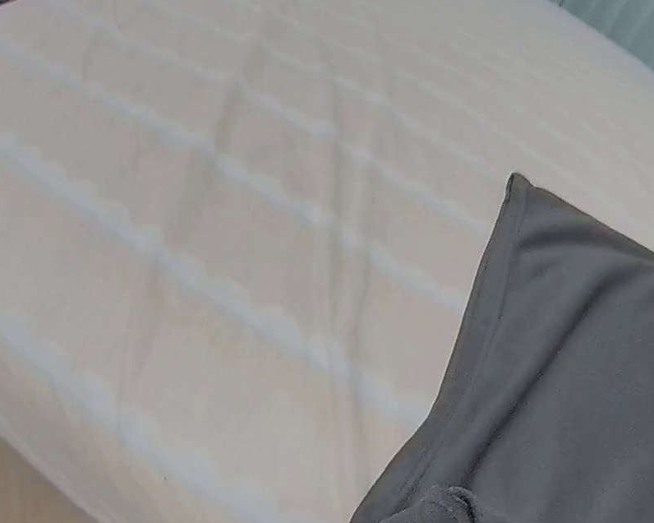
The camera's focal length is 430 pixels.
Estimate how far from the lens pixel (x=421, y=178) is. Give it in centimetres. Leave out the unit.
31.6

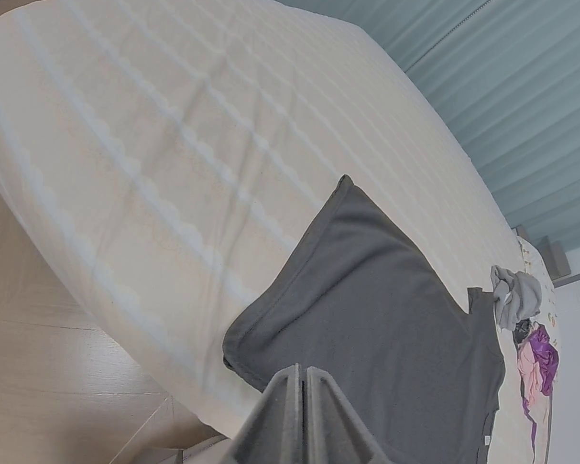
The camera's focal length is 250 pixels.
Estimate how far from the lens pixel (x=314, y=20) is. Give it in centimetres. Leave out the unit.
68.3

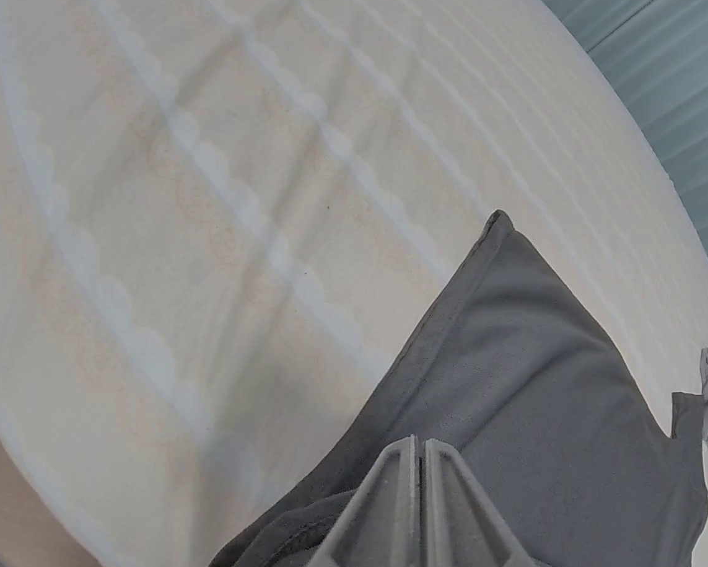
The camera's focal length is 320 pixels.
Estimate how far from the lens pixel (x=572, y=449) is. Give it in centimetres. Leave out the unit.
19.2

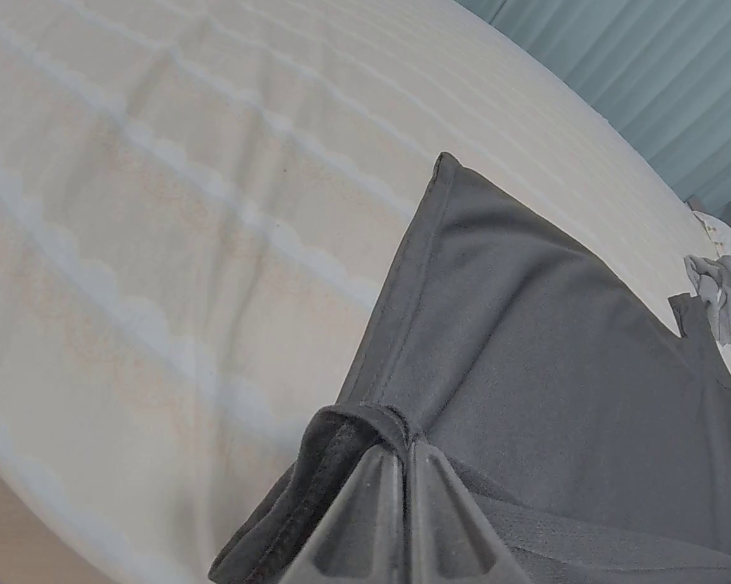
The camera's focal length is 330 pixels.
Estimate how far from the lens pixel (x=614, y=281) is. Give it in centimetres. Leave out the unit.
27.4

